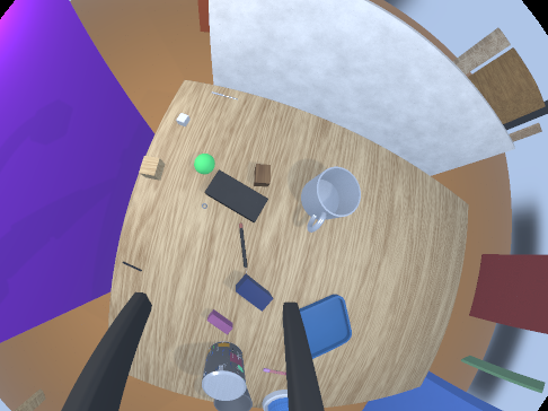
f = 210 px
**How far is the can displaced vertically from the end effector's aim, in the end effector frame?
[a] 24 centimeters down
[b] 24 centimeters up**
[a]

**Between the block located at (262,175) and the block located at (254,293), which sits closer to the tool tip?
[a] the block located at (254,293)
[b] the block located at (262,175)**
[a]

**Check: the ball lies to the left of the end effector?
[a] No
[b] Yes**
[b]

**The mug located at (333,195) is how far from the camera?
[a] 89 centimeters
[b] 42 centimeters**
[b]

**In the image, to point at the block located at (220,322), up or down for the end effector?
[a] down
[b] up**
[a]

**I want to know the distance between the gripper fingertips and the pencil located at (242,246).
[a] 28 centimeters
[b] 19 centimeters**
[a]

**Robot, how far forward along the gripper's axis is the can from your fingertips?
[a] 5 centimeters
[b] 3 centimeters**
[a]

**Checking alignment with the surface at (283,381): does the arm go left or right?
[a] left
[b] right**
[b]

